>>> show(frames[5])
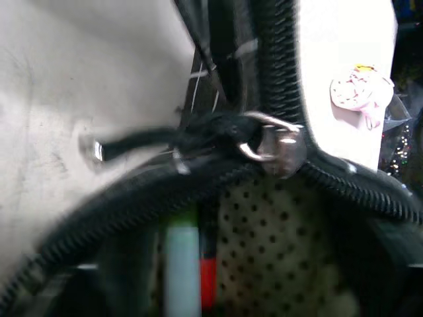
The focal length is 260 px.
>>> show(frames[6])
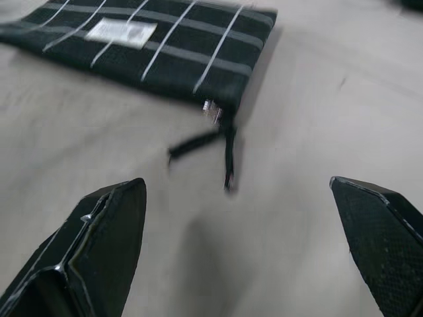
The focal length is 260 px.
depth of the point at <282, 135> about 15.3 cm
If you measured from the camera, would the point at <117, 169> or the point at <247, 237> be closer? the point at <247, 237>
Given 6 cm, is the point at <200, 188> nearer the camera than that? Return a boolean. false
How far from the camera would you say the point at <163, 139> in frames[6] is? about 15.2 cm
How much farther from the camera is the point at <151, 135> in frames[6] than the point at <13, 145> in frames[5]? 4.6 cm
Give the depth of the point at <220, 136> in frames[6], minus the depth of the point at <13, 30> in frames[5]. 4.4 cm
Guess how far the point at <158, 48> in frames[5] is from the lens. about 15.7 cm
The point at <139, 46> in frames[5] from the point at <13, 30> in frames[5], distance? about 5.9 cm
